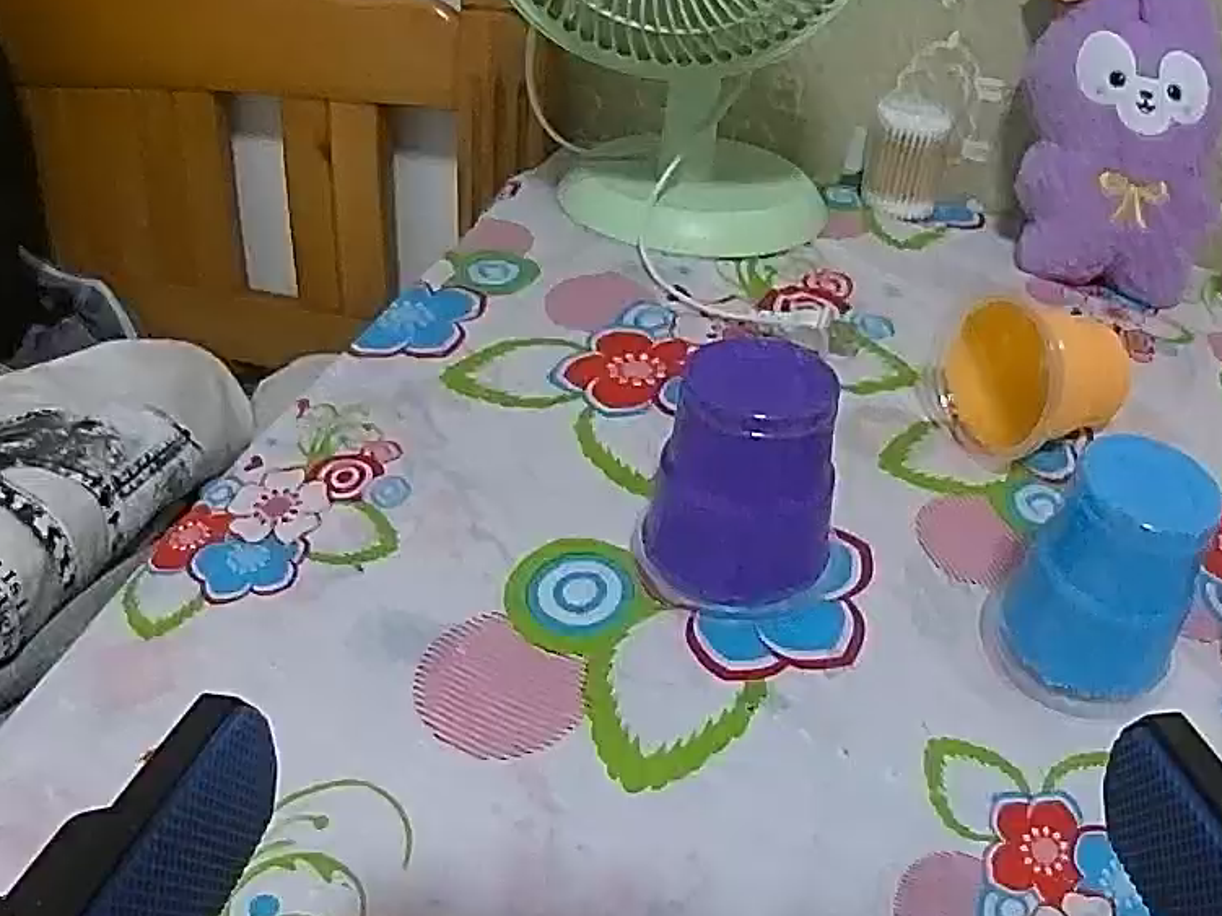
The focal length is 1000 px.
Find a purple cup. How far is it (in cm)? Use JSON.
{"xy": [744, 472], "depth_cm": 32.2}
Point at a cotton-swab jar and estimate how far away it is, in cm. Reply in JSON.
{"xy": [912, 155], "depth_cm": 65.0}
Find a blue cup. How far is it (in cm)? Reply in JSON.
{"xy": [1110, 570], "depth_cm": 29.5}
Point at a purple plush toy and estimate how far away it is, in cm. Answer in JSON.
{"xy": [1126, 130], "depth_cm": 56.0}
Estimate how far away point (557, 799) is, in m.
0.278
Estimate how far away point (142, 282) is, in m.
0.871
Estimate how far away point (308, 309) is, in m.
0.848
